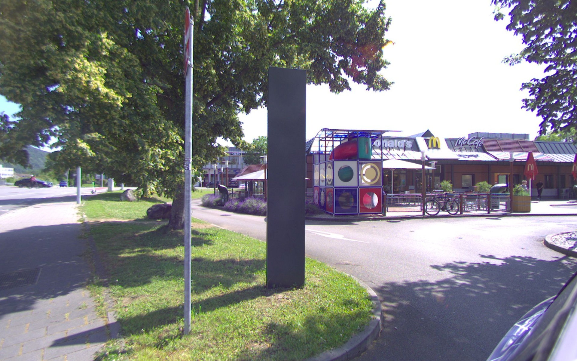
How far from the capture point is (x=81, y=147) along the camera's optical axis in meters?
3.23

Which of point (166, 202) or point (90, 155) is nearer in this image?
point (90, 155)

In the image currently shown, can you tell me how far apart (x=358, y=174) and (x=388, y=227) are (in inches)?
142

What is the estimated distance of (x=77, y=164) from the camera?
11.4 feet

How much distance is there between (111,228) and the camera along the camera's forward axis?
7.98m

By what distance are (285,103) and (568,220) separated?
47.5 ft

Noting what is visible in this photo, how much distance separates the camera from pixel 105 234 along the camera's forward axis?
7.02 metres

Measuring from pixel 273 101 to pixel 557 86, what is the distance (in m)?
7.92

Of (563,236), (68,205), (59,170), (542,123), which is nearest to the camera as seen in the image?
(59,170)

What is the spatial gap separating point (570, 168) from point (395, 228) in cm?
2939

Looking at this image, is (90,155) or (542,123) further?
(542,123)

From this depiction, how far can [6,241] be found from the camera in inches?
261

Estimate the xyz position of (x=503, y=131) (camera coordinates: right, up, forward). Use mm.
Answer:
(21923, 4417, 29865)

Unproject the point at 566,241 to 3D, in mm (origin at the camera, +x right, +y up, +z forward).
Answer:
(7484, -1637, 7909)

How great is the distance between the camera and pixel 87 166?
3551mm

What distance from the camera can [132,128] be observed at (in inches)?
175

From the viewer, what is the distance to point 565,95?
770 cm

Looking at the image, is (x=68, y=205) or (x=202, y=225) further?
(x=68, y=205)

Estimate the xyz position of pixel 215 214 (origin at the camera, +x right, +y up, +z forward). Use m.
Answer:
(-3.62, -1.87, 15.49)

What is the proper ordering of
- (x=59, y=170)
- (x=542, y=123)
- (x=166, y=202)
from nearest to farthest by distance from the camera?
(x=59, y=170) → (x=542, y=123) → (x=166, y=202)

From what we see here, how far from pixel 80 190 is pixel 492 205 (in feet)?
71.0

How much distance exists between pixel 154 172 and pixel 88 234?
399cm

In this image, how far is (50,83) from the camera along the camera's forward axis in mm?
3579
